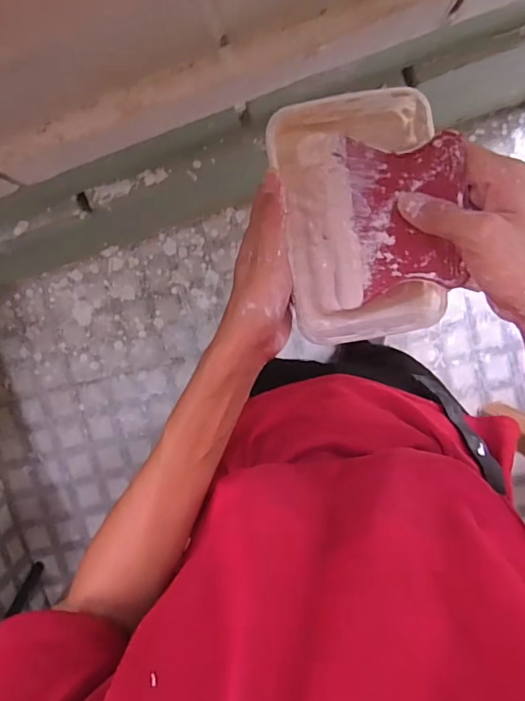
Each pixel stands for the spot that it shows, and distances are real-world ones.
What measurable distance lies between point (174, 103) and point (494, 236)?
0.491m

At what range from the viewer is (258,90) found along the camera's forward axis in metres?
0.642

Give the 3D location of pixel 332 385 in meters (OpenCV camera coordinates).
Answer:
(0.070, 0.036, 0.492)

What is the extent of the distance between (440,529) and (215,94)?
0.571 m

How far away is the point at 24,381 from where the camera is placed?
5.007ft

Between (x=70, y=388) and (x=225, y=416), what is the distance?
1281 mm

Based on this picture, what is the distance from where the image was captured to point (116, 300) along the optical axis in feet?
4.866

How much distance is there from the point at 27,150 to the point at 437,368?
1222mm

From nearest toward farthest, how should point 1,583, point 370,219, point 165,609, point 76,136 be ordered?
point 165,609 → point 370,219 → point 76,136 → point 1,583

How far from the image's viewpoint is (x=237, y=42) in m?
0.585

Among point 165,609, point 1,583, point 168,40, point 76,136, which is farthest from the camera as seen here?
point 1,583

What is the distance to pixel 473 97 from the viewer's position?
1307 mm

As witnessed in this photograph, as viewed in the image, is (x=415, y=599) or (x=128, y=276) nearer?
(x=415, y=599)

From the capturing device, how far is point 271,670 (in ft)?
0.690

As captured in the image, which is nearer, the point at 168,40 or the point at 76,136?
the point at 168,40

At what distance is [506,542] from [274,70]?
23.27 inches

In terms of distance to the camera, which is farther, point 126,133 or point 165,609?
point 126,133

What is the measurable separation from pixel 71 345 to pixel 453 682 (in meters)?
1.463

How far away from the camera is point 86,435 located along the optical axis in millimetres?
1535

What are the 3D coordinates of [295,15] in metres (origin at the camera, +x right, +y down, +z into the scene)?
(0.040, -0.397, 0.580)

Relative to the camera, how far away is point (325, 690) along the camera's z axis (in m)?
0.200

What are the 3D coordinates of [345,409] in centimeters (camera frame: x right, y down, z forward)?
(7.7, 5.5, 45.2)

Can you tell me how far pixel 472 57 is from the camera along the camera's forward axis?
0.818 m
